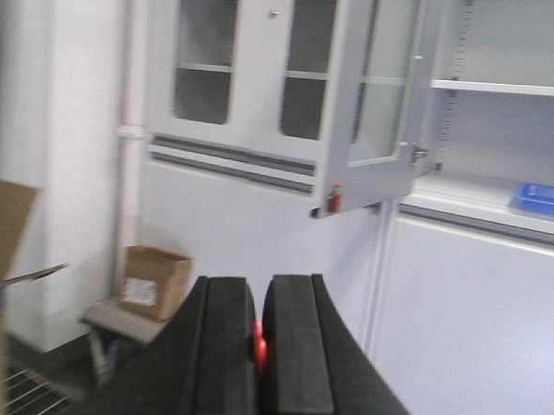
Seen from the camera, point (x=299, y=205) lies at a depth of 134.3 cm.
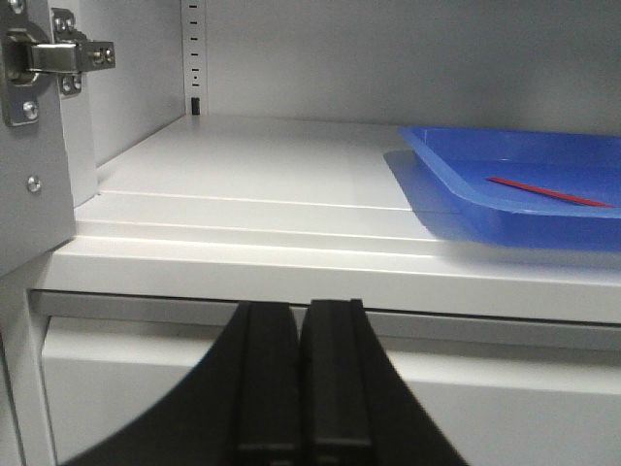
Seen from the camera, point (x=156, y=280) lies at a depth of 26.3 cm.
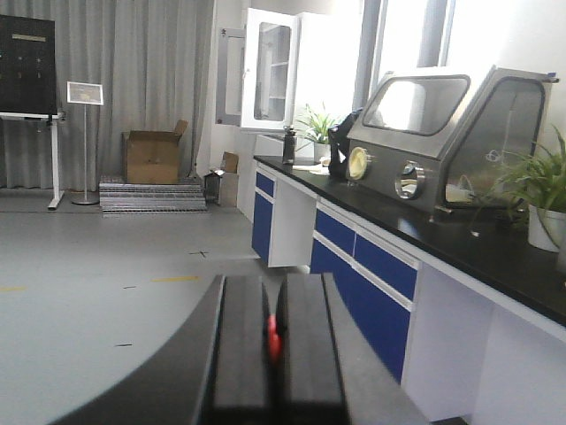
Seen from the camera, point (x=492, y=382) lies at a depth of 146.9 cm.
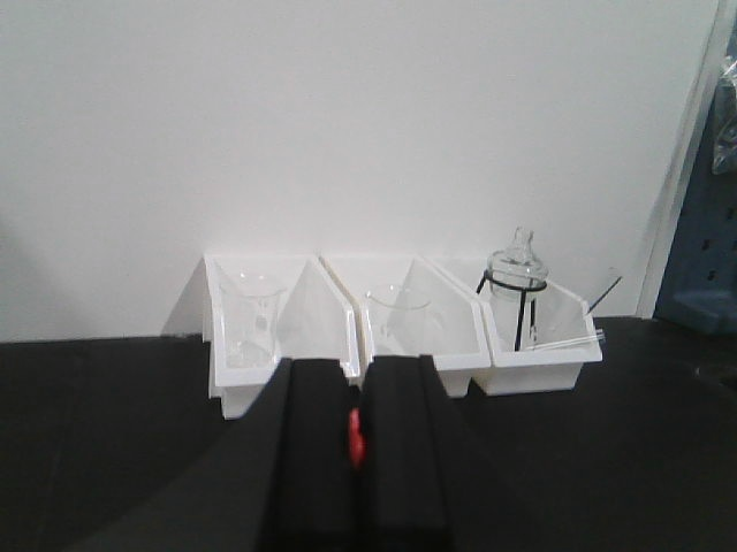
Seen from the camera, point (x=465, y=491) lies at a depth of 8.0 cm.
